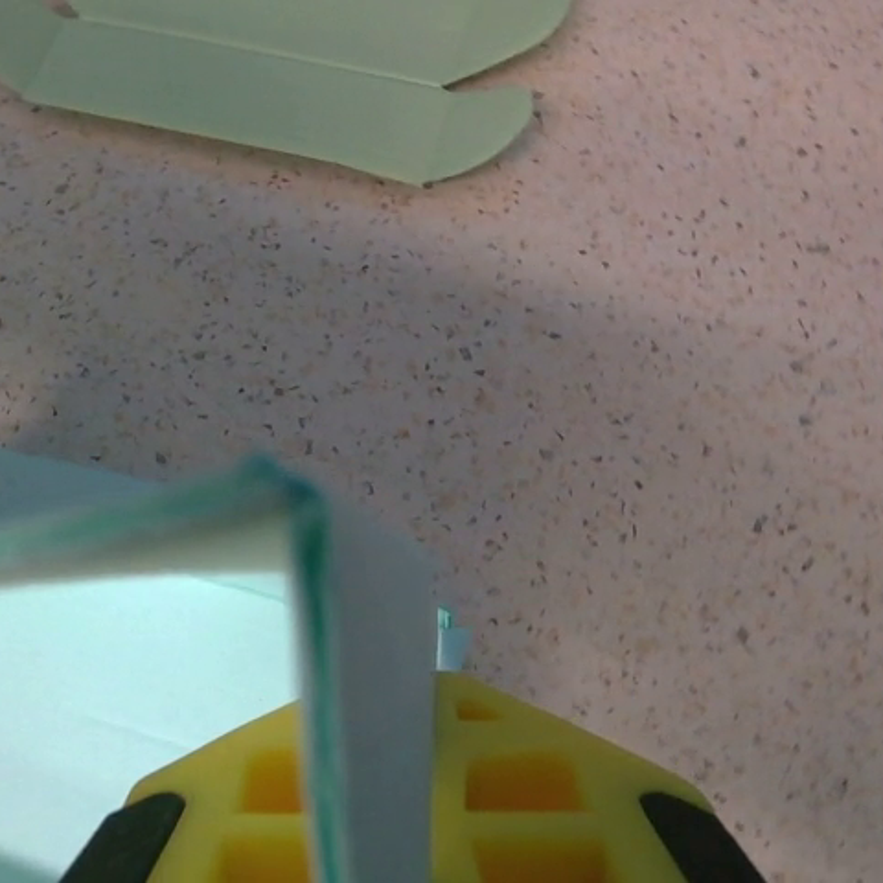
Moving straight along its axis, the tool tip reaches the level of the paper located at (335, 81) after 21 centimetres.
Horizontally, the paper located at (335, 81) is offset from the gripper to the left.
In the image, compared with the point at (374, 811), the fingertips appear higher.
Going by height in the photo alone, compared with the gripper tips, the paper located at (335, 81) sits higher.
